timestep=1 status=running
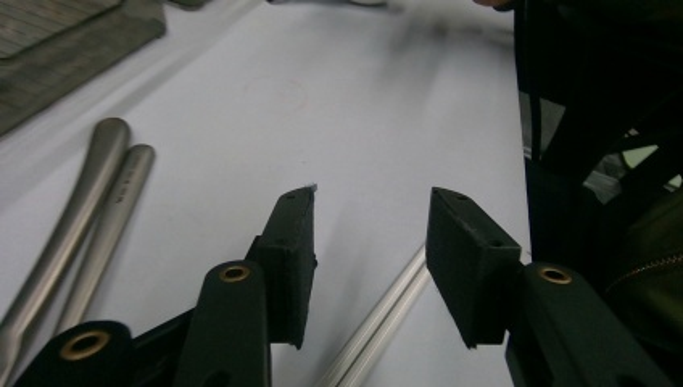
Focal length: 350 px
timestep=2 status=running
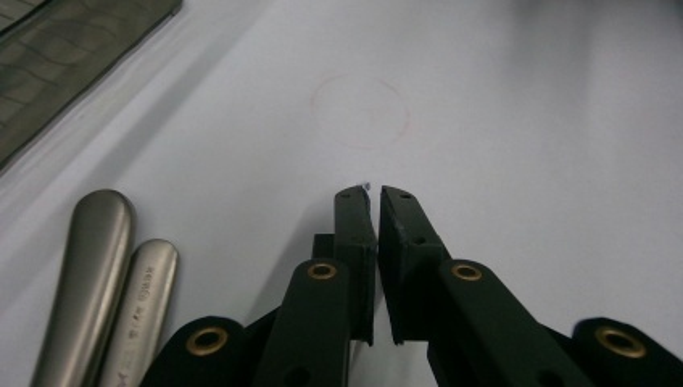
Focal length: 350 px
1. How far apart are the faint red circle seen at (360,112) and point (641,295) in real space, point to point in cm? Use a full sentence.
The direct distance between the faint red circle seen at (360,112) and point (641,295) works out to 11.7 cm.
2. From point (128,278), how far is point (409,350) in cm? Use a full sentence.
In the real scene, point (128,278) and point (409,350) are separated by 8.2 cm, point to point.
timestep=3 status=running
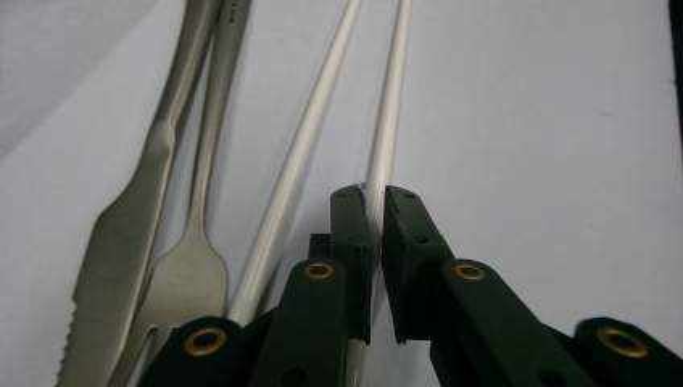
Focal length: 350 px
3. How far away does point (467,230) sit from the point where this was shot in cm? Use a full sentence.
In camera coordinates, point (467,230) has a depth of 11.7 cm.
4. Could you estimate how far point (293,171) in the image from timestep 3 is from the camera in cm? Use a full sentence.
Looking through the camera, point (293,171) in the image from timestep 3 is about 12.3 cm away.
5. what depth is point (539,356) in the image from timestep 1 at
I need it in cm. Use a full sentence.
From where the picture was taken, point (539,356) in the image from timestep 1 is about 6.4 cm away.
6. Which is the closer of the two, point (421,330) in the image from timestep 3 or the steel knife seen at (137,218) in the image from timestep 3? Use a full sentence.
Looking at point (421,330) in the image from timestep 3 and the steel knife seen at (137,218) in the image from timestep 3, the camera sits closer to point (421,330) in the image from timestep 3.
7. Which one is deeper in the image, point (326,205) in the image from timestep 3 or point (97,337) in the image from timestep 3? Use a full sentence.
Given point (97,337) in the image from timestep 3 and point (326,205) in the image from timestep 3, the farther one from the lens is point (326,205) in the image from timestep 3.
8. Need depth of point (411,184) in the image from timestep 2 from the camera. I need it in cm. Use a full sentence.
The camera sees point (411,184) in the image from timestep 2 at a depth of 12.7 cm.
